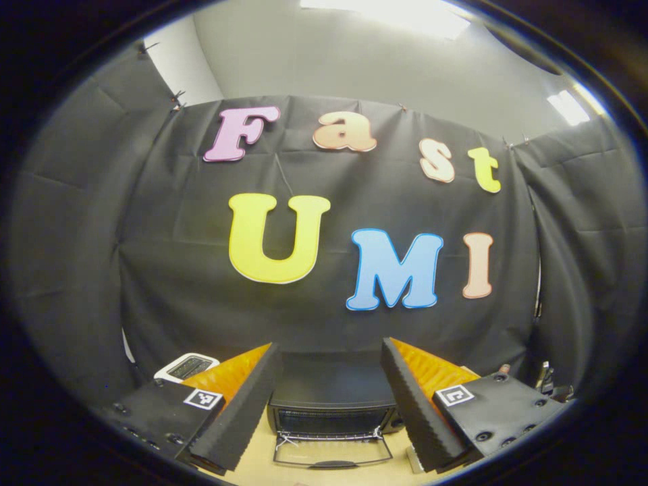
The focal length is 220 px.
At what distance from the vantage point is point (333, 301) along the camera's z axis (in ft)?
2.232

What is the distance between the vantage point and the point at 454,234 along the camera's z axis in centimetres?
74.5

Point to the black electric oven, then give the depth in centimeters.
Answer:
[332,399], 35.5 centimeters

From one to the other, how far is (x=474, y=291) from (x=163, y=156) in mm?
1506

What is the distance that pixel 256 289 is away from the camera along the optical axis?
0.659 metres

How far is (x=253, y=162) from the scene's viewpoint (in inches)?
28.63

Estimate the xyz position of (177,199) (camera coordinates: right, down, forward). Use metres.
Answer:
(-0.566, -0.194, 0.679)

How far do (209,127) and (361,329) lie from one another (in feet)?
3.656

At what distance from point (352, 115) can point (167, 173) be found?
0.825 metres

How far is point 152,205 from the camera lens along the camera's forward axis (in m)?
0.660

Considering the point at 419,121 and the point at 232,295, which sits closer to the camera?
the point at 232,295

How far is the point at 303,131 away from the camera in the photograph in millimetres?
752

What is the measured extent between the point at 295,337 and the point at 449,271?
63.2cm

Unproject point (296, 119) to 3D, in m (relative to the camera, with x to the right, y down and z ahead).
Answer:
(-0.114, -0.585, 0.757)

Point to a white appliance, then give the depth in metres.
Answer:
[187,366], 0.424 metres

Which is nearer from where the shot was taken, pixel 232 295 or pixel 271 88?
pixel 232 295

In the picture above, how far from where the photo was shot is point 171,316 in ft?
2.045

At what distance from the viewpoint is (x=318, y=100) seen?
77.5 centimetres

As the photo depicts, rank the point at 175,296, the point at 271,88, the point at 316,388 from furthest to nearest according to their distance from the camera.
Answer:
the point at 271,88
the point at 175,296
the point at 316,388
